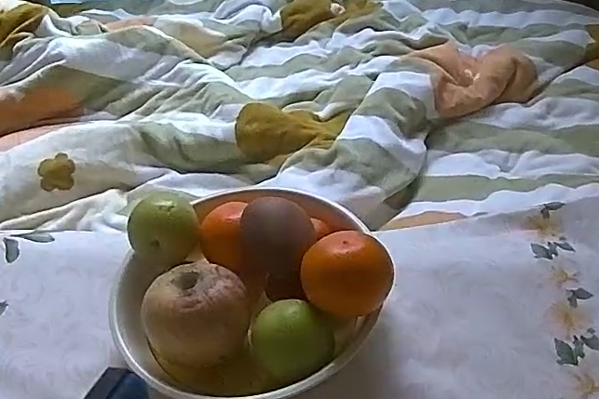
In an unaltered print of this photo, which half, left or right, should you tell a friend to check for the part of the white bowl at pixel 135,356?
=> Left
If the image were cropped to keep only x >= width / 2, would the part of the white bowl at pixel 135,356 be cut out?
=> Yes
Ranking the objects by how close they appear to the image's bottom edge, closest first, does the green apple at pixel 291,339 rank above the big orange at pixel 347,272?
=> Yes
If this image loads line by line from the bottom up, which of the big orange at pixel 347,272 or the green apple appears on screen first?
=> The green apple
